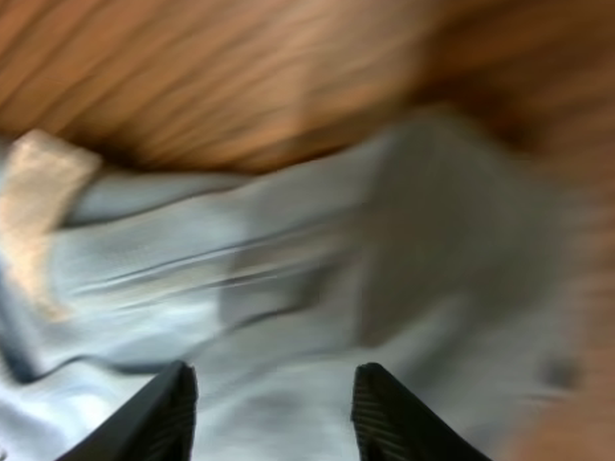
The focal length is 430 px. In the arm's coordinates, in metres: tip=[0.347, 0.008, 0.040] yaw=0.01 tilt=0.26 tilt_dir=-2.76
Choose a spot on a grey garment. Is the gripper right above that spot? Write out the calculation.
Grey garment: pixel (378, 255)
Spot straight below the gripper: (302, 291)
Error right in the image ≈ 0.019 m
Error up in the image ≈ 0.013 m
Image right, in the arm's axes = (cos(yaw), sin(yaw)) = (cos(0.01), sin(0.01)) = (1.000, 0.010)
Image up, in the arm's axes = (-sin(yaw), cos(yaw)) = (-0.010, 1.000)
Move = error right × image right + error up × image up = 0.019 × (1.000, 0.010) + 0.013 × (-0.010, 1.000) = (0.019, 0.013) m
Target = tip + move = (0.347, 0.008) + (0.019, 0.013) = (0.366, 0.021) m
Length of the move = √(0.019² + 0.013²) = 0.023 m
Lined up (within 0.02 m)? 0.023 ≥ 0.02, so no
